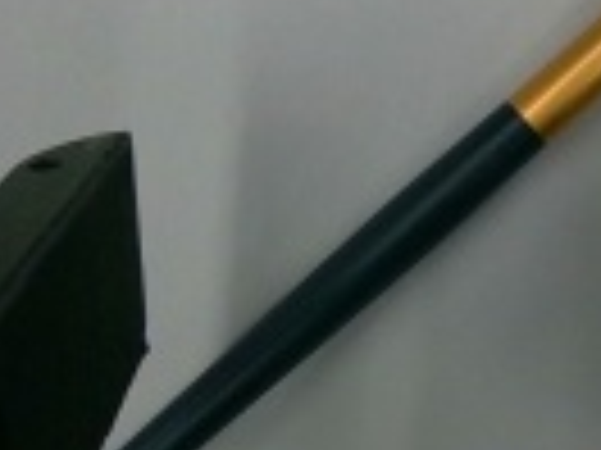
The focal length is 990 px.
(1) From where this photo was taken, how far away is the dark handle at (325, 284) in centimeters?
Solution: 12.7 centimetres
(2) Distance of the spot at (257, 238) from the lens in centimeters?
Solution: 13.3 centimetres
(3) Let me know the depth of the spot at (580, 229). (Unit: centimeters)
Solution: 12.6 centimetres
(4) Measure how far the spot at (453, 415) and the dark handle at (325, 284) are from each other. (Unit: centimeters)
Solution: 2.4 centimetres
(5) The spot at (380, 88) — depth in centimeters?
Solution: 12.9 centimetres
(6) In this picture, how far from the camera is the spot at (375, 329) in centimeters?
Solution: 13.1 centimetres
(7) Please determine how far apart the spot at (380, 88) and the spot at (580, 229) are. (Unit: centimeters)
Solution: 3.2 centimetres
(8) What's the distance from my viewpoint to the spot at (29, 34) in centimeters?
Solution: 13.7 centimetres
